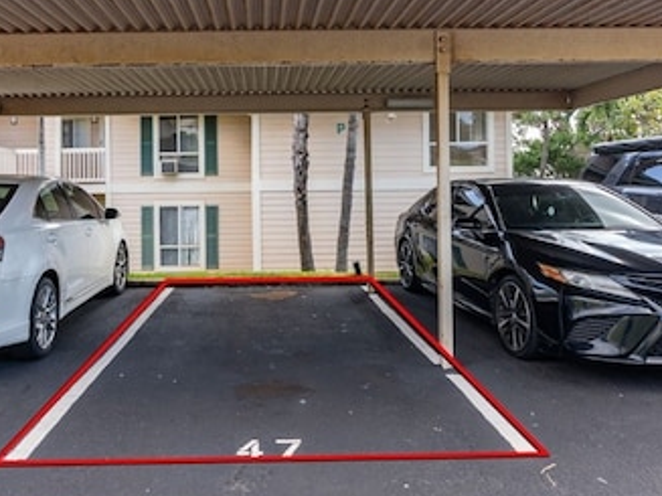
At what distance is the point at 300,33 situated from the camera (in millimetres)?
4557

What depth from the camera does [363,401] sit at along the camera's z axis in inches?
157

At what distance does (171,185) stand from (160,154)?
0.83 m

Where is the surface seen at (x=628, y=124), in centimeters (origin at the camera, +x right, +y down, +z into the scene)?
(1129, -485, 2306)

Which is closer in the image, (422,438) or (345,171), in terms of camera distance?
(422,438)

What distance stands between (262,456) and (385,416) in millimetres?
923

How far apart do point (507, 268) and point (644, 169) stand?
344cm

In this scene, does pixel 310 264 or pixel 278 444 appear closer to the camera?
pixel 278 444

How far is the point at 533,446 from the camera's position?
3440 millimetres

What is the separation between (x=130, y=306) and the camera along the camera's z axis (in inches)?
260

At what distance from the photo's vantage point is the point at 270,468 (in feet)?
10.1

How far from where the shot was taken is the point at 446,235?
4.95 metres

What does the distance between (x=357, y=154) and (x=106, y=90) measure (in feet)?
25.7

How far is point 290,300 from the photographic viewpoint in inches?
277

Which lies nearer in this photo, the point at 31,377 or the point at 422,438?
the point at 422,438

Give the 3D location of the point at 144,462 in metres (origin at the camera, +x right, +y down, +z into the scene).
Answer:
(-0.99, 1.12, 3.07)

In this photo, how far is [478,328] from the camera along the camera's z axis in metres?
5.86

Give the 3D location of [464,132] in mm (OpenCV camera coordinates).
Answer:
(3168, -2830, 14081)

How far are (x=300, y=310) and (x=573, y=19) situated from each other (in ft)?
12.7

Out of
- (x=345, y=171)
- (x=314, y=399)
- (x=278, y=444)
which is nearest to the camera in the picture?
(x=278, y=444)

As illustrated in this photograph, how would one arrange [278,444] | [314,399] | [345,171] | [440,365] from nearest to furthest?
[278,444]
[314,399]
[440,365]
[345,171]

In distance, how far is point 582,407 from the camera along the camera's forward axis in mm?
3997

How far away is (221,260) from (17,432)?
11.5 metres
